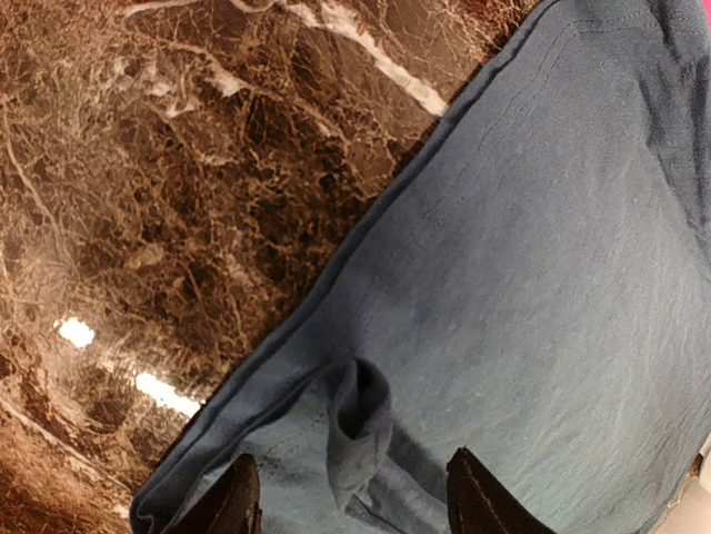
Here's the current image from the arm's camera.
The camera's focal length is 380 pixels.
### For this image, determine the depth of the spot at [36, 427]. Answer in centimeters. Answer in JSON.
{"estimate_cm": 9.7}

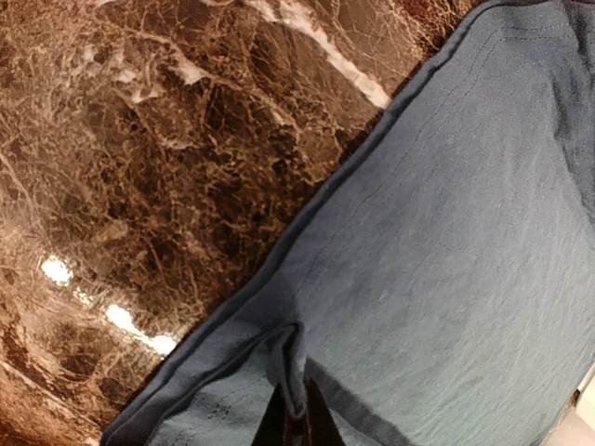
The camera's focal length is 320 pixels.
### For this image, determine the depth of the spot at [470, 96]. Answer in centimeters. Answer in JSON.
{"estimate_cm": 11.8}

